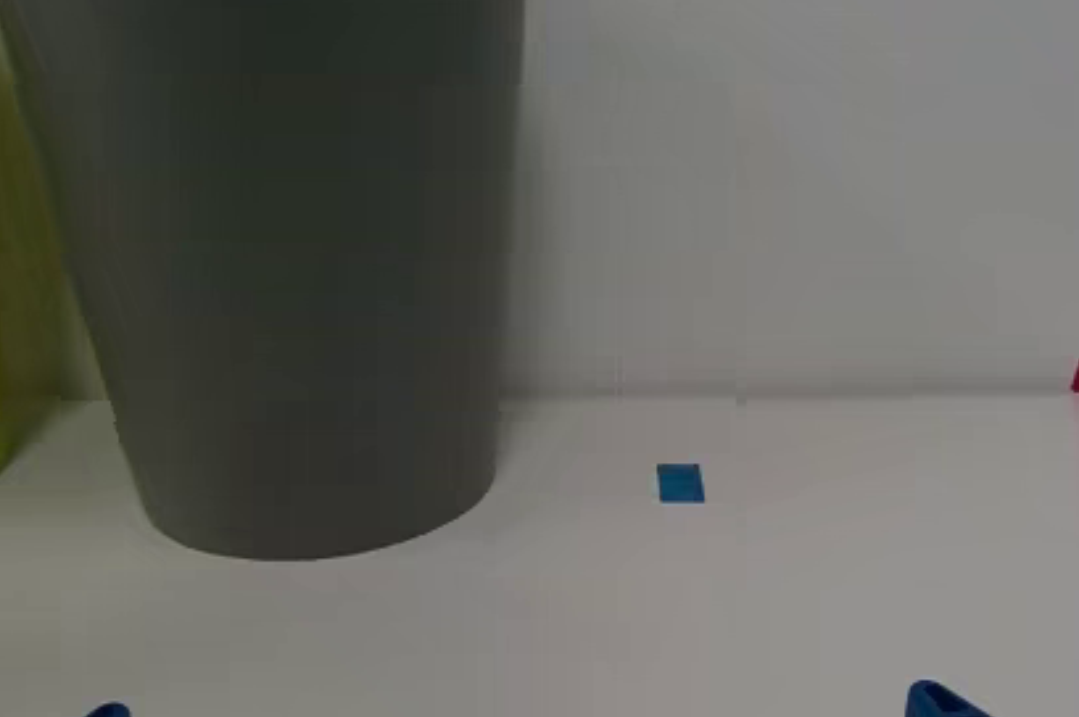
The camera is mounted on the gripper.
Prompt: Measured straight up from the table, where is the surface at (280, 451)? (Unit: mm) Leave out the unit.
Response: 47

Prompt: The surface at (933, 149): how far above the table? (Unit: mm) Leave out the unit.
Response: 128

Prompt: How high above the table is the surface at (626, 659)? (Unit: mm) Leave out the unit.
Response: 0

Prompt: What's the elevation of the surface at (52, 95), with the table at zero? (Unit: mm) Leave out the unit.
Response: 174

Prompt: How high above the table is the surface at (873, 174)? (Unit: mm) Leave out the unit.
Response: 116

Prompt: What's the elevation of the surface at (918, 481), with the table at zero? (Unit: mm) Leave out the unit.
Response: 0

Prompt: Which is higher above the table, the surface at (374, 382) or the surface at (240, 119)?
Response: surface at (240, 119)

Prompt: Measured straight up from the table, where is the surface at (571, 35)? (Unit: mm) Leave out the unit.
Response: 183

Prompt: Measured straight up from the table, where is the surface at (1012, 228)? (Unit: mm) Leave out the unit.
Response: 88

